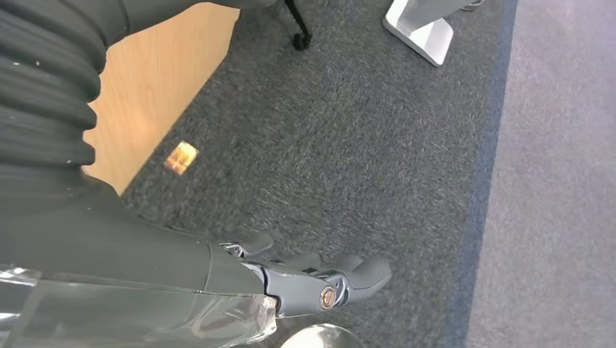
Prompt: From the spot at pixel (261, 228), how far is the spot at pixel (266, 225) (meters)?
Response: 0.019m

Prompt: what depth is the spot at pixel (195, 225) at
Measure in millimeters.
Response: 841mm

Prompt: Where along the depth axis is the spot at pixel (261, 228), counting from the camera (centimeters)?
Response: 90.5cm

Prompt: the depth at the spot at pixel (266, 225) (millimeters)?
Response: 913mm

